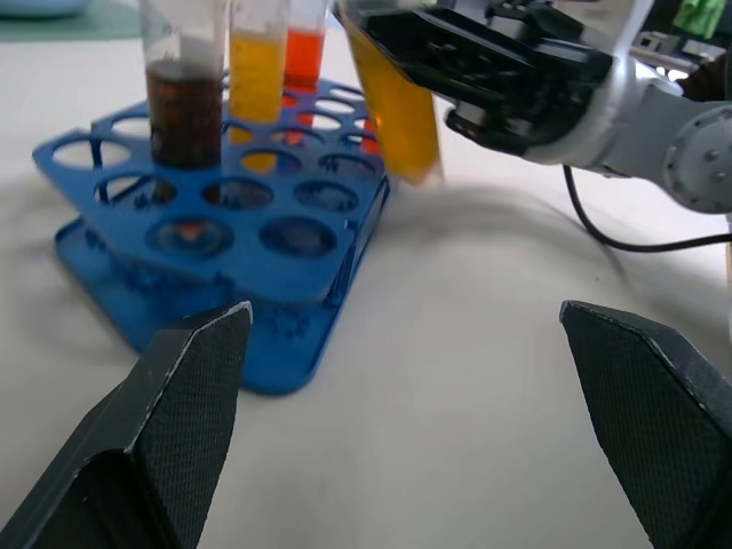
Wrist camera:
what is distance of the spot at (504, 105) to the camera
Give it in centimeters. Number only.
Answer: 20
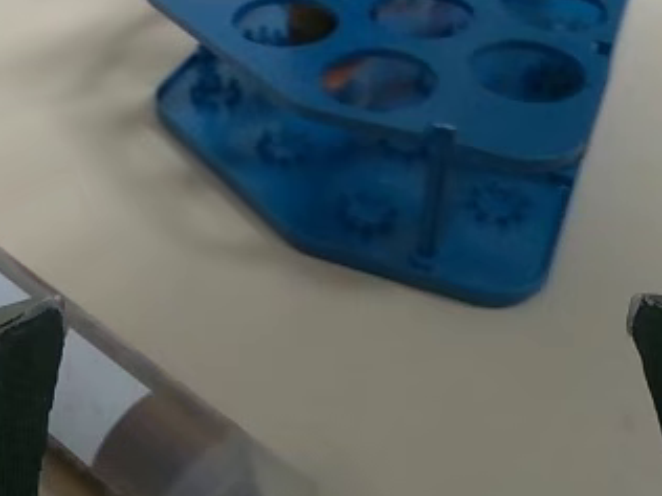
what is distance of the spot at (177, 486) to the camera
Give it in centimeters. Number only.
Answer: 15
